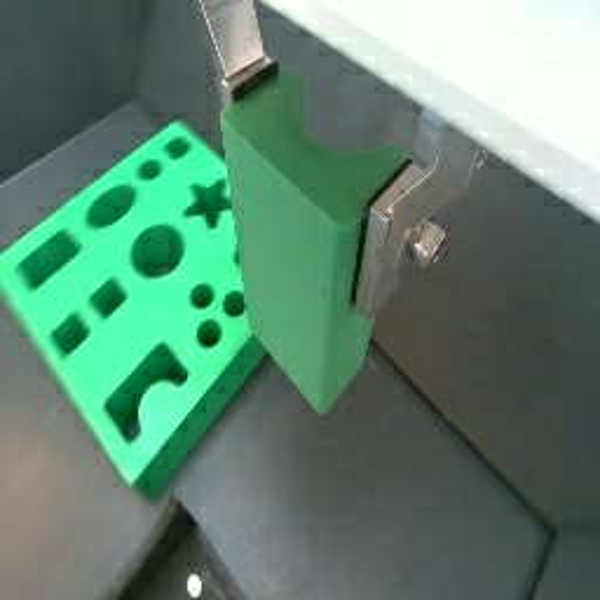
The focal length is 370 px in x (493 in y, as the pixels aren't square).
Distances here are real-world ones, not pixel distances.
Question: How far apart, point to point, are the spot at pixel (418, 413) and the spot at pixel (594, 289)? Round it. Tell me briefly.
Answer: It comes to 16 centimeters.

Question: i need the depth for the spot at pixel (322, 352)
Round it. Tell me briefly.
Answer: It's about 16 centimeters away.

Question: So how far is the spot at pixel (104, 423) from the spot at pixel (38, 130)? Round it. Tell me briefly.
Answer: Around 35 centimeters.

